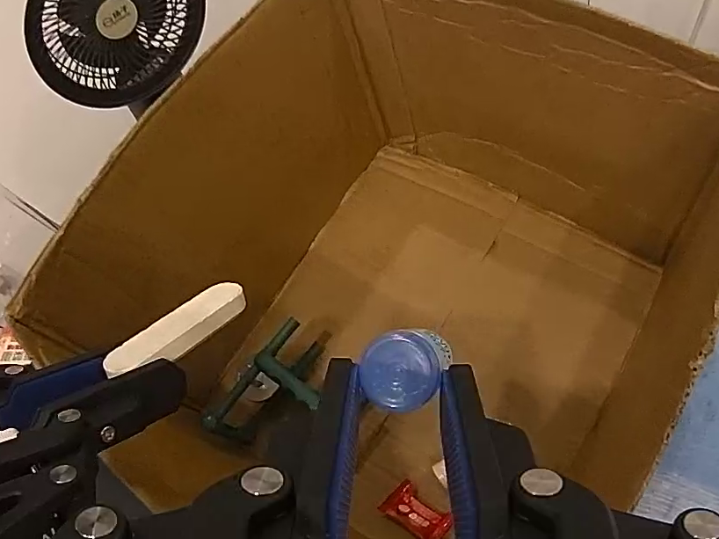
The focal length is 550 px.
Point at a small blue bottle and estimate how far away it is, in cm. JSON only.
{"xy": [398, 372], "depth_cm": 12.1}
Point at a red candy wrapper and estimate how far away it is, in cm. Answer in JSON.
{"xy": [416, 513], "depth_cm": 32.5}
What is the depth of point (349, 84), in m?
0.392
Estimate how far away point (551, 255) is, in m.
0.398
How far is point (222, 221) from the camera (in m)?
0.339
